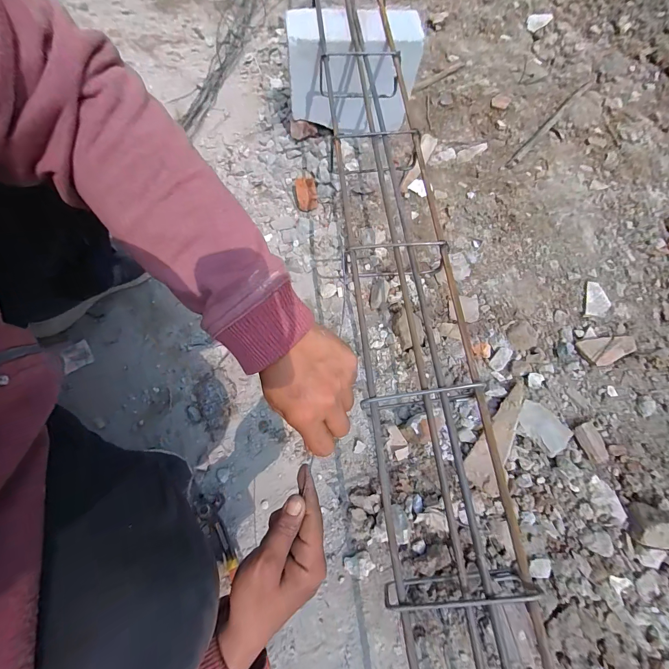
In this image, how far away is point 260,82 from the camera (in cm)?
88.3

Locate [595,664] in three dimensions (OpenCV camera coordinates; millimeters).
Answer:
(316, 399, 387)

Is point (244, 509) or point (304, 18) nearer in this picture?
point (244, 509)

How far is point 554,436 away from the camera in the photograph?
504mm

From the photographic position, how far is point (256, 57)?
926 millimetres

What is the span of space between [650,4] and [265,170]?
145.3 centimetres

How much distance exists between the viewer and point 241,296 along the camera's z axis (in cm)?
22.8

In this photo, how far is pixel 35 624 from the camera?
0.142 meters

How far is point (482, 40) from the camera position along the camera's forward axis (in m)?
0.955

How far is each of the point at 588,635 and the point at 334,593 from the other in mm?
320

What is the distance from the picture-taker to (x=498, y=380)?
557mm

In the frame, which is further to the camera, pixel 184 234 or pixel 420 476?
pixel 420 476

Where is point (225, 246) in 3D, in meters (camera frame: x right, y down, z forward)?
(-0.077, -0.062, 0.225)

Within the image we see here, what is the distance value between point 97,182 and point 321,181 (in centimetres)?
60.9

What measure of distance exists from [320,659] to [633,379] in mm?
639

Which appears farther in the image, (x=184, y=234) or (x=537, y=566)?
(x=537, y=566)

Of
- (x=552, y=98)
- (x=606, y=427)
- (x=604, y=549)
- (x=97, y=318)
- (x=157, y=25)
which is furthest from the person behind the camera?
(x=157, y=25)

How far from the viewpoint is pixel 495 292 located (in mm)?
624

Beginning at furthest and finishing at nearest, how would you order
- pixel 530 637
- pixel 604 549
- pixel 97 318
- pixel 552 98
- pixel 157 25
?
pixel 157 25
pixel 552 98
pixel 97 318
pixel 604 549
pixel 530 637

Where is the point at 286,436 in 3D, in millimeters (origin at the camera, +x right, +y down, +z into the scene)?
(-76, 163, 513)

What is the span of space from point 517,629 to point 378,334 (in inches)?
17.41

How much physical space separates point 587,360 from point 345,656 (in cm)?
57.9

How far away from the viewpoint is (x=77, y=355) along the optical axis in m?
0.560
